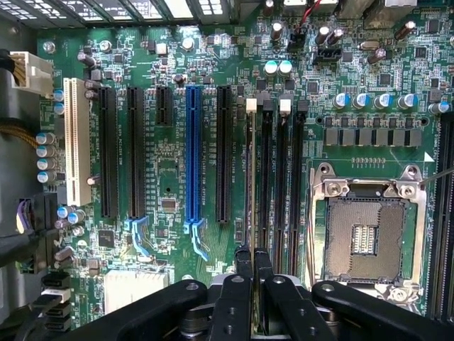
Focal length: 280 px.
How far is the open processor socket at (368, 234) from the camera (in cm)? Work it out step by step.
Real size ≈ 7.9 cm
Edges: (307, 232), (423, 237)
Size in pixels = √((423 - 307)² + (237 - 232)²) = 116 px
Depth = focal length · real size / size in pixels = 280 · 7.9 / 116 = 19.1 cm
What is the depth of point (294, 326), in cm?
7.6
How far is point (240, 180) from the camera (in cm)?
19.2
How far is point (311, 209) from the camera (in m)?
0.186
